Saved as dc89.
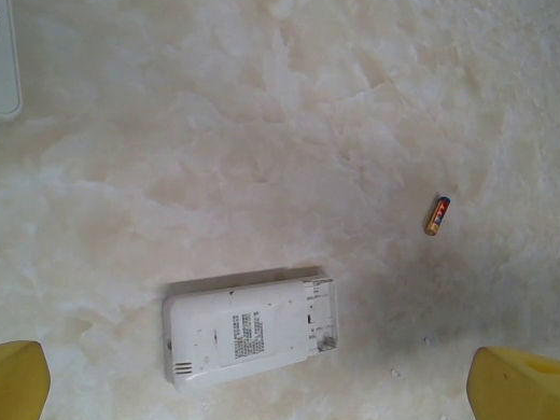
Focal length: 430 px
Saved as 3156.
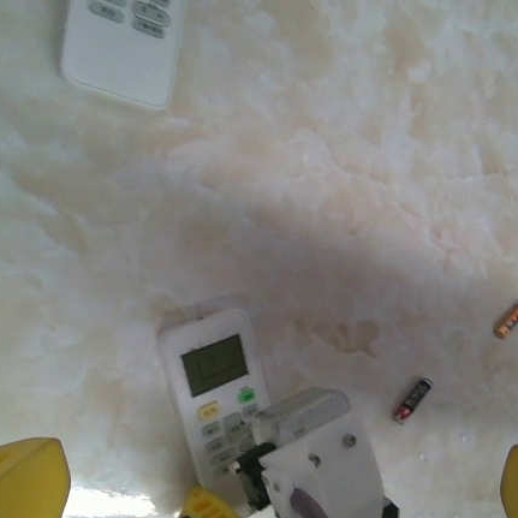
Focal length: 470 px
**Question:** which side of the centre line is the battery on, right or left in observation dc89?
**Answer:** Right.

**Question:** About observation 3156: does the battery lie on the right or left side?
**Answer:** Right.

